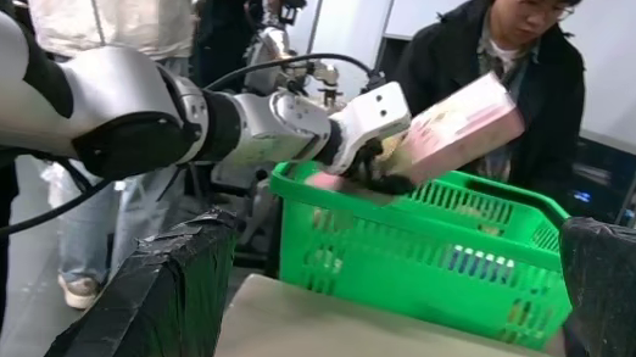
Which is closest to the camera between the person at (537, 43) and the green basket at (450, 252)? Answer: The green basket
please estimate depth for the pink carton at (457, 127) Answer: 481 mm
